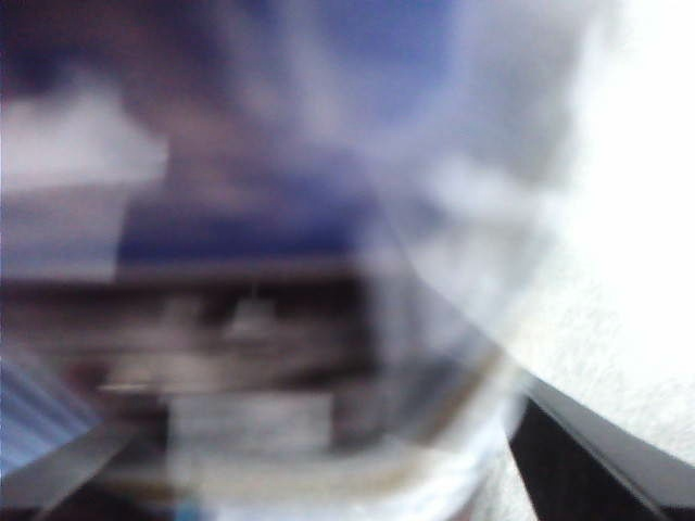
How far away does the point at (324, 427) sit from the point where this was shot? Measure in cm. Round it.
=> 17
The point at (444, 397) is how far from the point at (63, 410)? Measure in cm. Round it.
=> 14
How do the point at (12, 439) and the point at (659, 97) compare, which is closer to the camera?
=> point at (12, 439)
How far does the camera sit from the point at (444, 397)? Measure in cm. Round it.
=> 18
